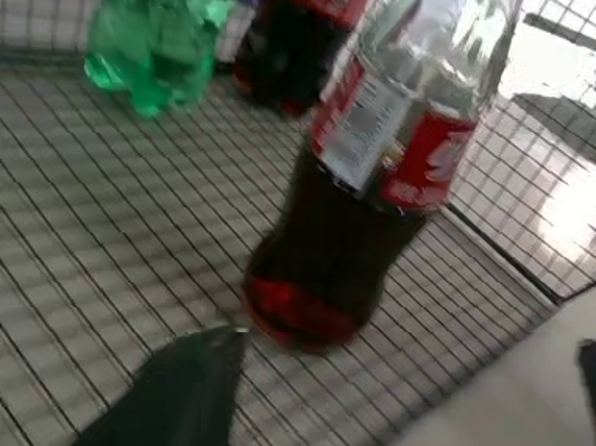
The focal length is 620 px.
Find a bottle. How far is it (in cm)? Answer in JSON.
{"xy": [393, 127], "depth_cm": 18.6}
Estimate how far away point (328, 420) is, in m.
0.21
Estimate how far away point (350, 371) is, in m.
0.24
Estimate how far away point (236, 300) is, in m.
0.24
